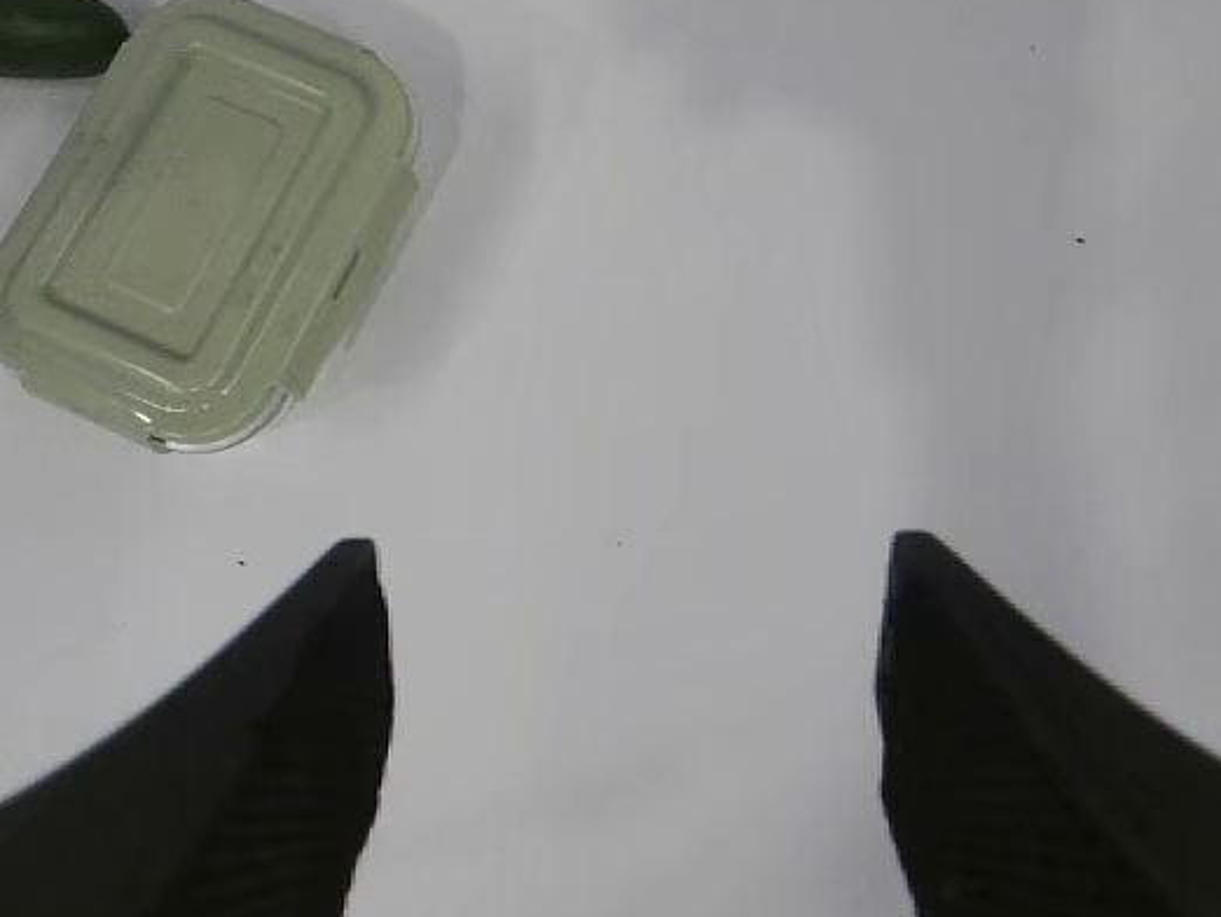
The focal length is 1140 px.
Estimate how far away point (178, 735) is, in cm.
8.1
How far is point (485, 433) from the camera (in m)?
0.405
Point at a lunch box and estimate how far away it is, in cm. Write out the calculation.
Location: (204, 216)
Opposite edges: (94, 420), (333, 34)
Span in the image = sqrt((333 - 94)^2 + (420 - 34)^2) = 454 px
Physical span: about 14.5 cm
Distance = focal length * physical span / span in the image = 1140 * 14.5 / 454 = 36.4 cm
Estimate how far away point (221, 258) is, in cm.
36.0
